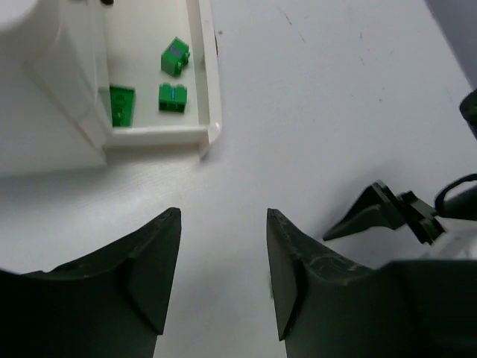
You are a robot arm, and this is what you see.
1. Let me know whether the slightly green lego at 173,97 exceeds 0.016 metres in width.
Yes.
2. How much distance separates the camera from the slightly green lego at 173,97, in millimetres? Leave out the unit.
349
